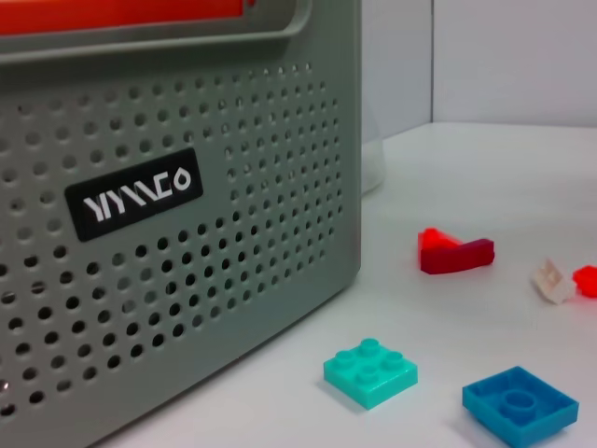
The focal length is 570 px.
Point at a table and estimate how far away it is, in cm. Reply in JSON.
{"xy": [504, 178], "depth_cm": 57.3}
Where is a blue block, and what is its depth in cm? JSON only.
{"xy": [520, 407], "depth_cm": 22.9}
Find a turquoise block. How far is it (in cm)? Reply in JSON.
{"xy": [370, 371], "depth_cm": 26.0}
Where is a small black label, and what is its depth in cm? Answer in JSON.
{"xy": [133, 193], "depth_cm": 22.2}
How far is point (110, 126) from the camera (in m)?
0.211
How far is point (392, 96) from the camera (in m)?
0.809
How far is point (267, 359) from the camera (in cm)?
29.4
